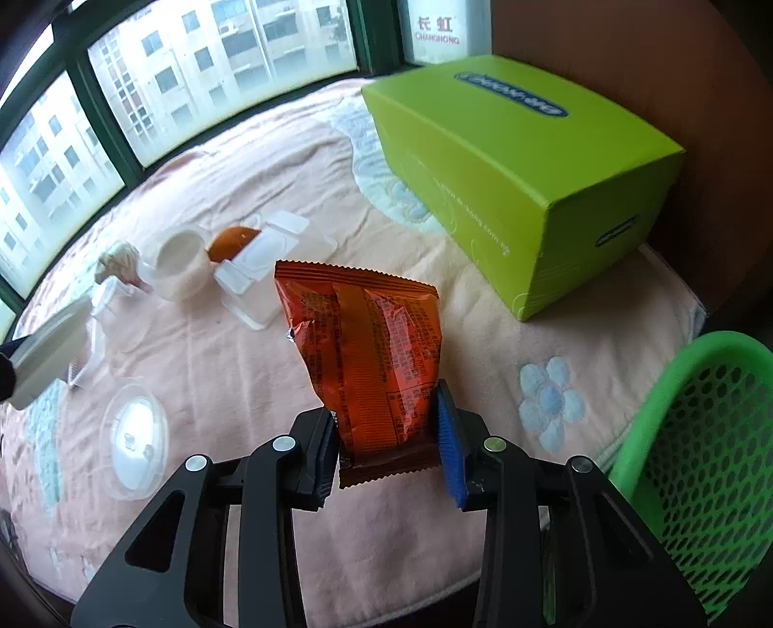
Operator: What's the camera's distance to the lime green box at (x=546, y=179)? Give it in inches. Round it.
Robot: 4
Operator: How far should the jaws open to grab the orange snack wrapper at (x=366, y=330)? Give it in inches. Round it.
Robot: 2
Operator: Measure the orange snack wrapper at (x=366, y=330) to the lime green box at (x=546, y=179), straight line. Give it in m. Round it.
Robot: 0.09
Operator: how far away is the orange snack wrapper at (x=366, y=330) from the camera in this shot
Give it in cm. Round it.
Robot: 12
